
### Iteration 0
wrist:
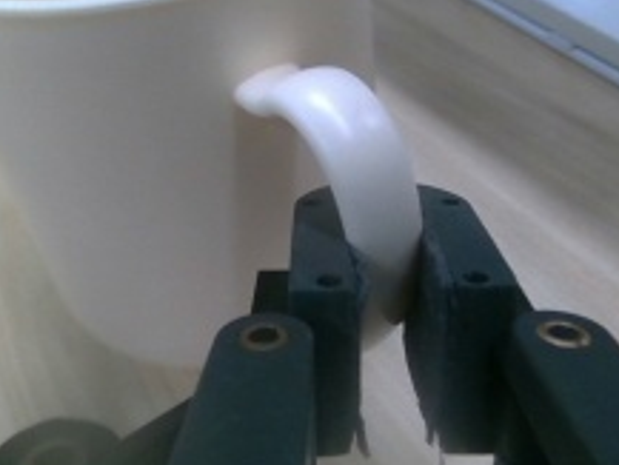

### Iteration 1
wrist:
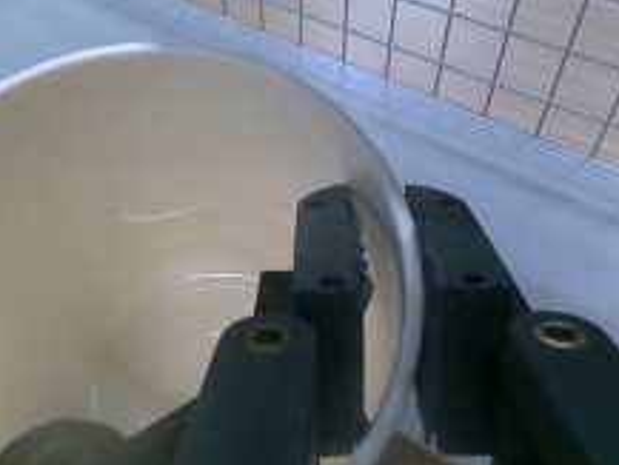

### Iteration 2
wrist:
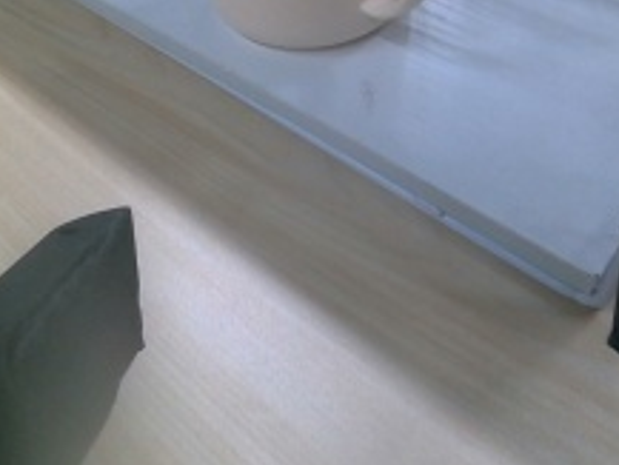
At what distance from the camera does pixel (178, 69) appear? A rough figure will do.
0.26 meters.

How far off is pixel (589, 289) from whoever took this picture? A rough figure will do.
0.18 meters.

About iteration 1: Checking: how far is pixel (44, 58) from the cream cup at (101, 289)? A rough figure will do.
0.19 meters.

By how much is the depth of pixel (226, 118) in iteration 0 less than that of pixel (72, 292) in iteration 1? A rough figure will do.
0.07 meters.

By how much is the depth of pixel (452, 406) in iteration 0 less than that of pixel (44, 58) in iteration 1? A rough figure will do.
0.23 meters.

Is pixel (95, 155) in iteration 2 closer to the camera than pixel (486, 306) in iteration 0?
No.

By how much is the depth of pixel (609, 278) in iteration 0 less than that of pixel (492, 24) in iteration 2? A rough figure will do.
0.08 meters.

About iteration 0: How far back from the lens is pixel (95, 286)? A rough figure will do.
0.14 meters.

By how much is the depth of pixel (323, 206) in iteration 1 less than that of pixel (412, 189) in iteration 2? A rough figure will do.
0.10 meters.

